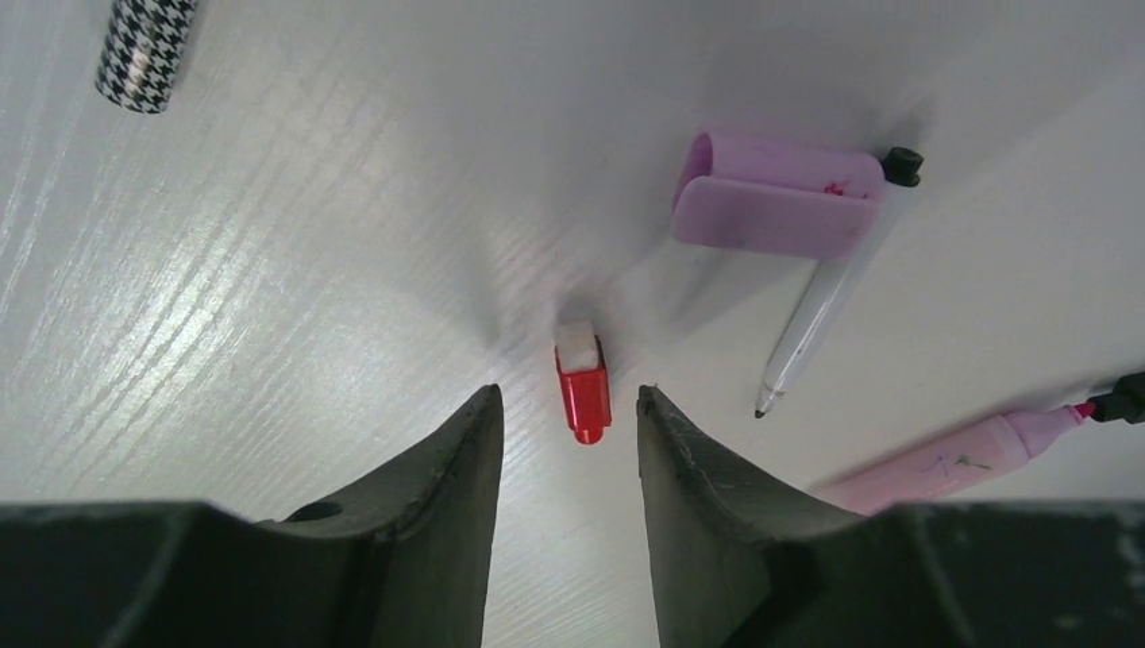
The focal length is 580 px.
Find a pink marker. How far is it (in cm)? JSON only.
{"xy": [983, 451], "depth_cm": 19.7}
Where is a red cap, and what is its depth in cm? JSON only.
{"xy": [586, 384], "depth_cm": 14.6}
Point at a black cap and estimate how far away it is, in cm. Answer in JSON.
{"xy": [903, 161], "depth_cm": 11.9}
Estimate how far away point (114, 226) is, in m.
0.116
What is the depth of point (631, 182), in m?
0.122
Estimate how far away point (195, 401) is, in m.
0.153
